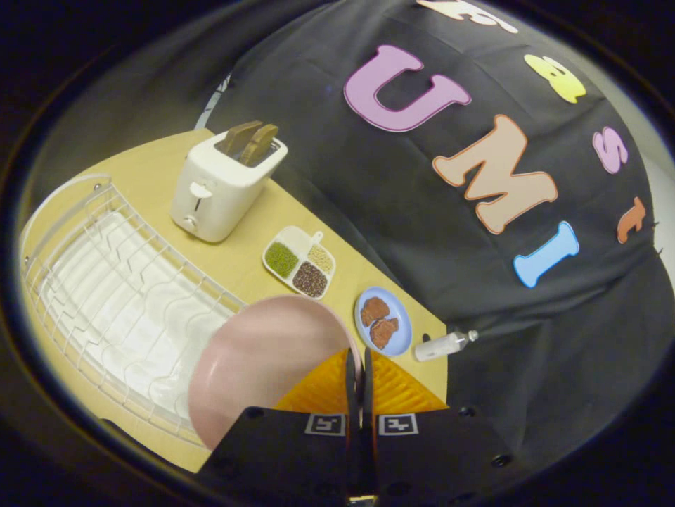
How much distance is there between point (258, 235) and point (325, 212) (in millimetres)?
324

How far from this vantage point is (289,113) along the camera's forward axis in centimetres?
59.7

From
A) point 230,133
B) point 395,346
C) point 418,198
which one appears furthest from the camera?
point 418,198

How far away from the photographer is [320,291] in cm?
51.0

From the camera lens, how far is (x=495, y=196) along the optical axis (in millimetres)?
544

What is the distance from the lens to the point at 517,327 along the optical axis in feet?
2.44

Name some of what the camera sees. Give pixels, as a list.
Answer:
- dish rack (119, 303)
- pink plate (259, 359)

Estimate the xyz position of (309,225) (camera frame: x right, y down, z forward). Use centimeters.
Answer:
(-7.7, -8.7, 62.5)

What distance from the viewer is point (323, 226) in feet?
2.16

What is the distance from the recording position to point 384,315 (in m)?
0.58

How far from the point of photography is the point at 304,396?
3.39 inches

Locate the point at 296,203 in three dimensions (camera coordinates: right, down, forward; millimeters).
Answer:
(-120, -163, 644)

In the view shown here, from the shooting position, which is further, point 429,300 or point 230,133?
point 429,300

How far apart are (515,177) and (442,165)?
0.23 metres

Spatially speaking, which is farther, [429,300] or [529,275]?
[429,300]

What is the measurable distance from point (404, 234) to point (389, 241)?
0.06 m

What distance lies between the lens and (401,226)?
712 millimetres

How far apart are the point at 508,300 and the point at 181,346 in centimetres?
100.5
